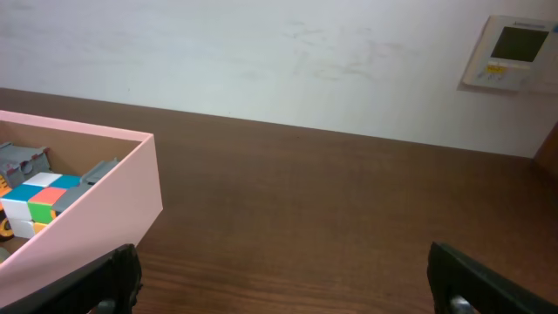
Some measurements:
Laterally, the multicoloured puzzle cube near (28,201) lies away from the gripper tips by nine inches to the left.
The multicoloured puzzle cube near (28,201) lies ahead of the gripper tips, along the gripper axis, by six inches.
